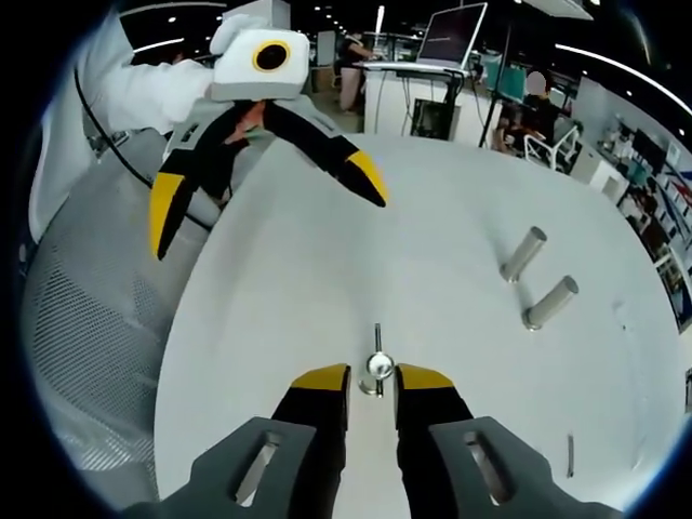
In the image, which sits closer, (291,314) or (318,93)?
(291,314)

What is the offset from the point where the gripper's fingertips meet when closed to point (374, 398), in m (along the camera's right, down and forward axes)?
(0.006, 0.033, 0.016)

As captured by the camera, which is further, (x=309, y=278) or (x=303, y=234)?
(x=303, y=234)

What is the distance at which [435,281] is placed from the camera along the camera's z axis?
0.678ft

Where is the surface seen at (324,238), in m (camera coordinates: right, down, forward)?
(-0.037, -0.027, 0.236)

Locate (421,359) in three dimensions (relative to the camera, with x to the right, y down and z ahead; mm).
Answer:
(47, 73, 161)

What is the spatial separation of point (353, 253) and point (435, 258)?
0.273ft

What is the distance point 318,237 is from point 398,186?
0.143 metres

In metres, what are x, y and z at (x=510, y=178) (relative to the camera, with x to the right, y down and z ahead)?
(0.301, -0.170, 0.362)

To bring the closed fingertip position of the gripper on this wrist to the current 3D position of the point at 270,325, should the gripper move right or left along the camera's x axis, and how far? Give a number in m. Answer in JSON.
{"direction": "left", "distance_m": 0.077}

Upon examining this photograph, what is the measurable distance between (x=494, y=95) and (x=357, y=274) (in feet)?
5.989

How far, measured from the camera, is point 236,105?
5.08 inches

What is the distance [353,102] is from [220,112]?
3.665 metres

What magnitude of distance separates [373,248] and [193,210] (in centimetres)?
23.0

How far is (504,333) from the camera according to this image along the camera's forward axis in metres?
0.172

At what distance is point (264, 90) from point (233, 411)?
0.808ft

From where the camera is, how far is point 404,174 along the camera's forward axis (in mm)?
328

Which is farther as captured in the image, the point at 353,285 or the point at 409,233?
the point at 409,233

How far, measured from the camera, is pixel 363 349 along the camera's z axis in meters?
0.165

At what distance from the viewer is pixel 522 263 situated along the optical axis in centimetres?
18.6

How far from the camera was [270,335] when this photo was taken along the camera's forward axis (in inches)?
6.63

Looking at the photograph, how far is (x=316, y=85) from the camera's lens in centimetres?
386.2

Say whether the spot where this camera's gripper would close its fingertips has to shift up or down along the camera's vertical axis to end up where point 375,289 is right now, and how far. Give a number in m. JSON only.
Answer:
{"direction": "up", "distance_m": 0.040}

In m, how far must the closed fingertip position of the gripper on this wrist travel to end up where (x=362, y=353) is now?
0.039

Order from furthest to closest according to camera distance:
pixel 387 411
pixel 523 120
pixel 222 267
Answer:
pixel 523 120 → pixel 222 267 → pixel 387 411

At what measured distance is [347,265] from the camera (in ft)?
0.706

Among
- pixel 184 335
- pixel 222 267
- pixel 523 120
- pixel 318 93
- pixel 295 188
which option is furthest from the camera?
pixel 318 93
